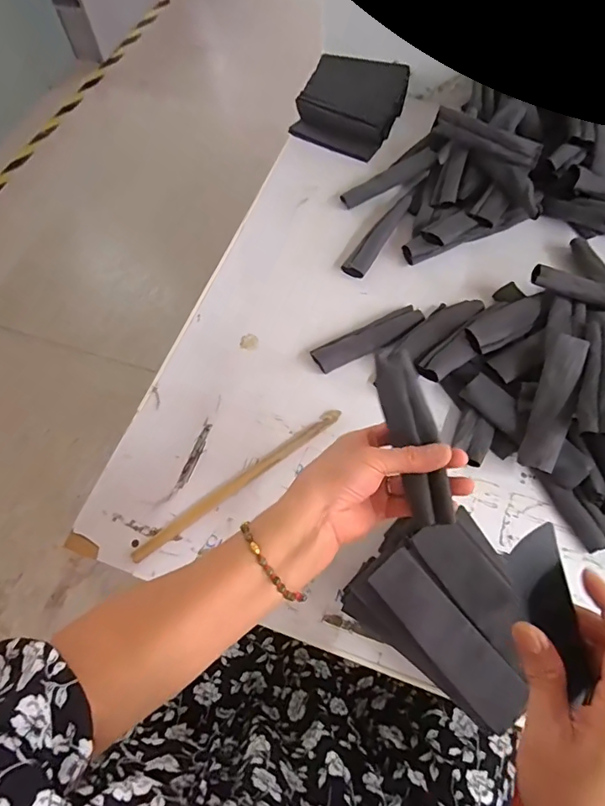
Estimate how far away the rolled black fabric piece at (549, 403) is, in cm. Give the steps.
Edges: (573, 336), (534, 468)
Actual size ≈ 14.7 cm
Apparent size = √((573 - 534)² + (468 - 336)²) = 138 px
Focal length ≈ 470 px
Distance from the camera = focal length · actual size / apparent size = 470 · 14.7 / 138 = 50.1 cm
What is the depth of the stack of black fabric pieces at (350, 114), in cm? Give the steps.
Edges: (367, 59), (334, 151)
Actual size ≈ 16.3 cm
Apparent size = √((367 - 334)² + (151 - 59)²) = 98 px
Distance from the camera = focal length · actual size / apparent size = 470 · 16.3 / 98 = 78.2 cm
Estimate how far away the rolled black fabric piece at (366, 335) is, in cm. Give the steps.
Edges: (316, 364), (422, 313)
Actual size ≈ 14.7 cm
Apparent size = √((422 - 316)² + (364 - 313)²) = 118 px
Distance from the camera = focal length · actual size / apparent size = 470 · 14.7 / 118 = 58.6 cm
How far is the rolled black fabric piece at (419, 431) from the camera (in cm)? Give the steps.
Edges: (390, 349), (439, 524)
Actual size ≈ 14.6 cm
Apparent size = √((439 - 390)² + (524 - 349)²) = 182 px
Distance from the camera = focal length · actual size / apparent size = 470 · 14.6 / 182 = 37.7 cm
